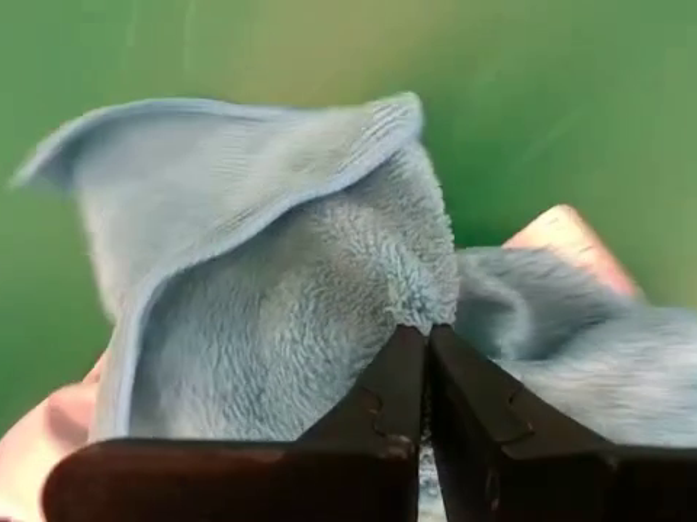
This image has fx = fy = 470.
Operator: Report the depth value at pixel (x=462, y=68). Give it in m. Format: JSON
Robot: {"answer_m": 0.140}
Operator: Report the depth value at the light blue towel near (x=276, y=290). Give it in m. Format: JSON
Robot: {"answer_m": 0.126}
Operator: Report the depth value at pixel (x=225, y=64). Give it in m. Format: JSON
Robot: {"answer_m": 0.147}
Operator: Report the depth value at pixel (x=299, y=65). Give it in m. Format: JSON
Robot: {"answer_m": 0.145}
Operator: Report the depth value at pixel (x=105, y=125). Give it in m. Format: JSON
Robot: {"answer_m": 0.149}
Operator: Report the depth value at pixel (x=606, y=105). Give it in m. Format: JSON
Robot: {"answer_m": 0.139}
